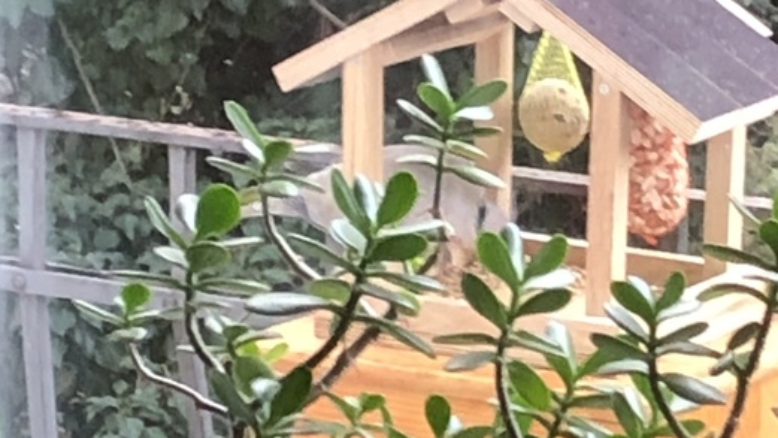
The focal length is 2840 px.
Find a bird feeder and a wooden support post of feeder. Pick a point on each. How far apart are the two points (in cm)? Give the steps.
Bird feeder: pixel (618, 54), depth: about 254.1 cm
Wooden support post of feeder: pixel (607, 193), depth: about 257.7 cm
Offset across the image: about 12.6 cm
Depth offset = 257.7 - 254.1 = 3.6 cm
Total distance = sqrt(offset across the image^2 + depth offset^2) = sqrt(12.6^2 + 3.6^2) = 13.1 cm
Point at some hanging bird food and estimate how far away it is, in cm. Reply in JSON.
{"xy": [656, 178], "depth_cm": 263.6}
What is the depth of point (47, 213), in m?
2.989
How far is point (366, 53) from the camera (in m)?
2.688
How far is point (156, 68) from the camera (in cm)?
291.1
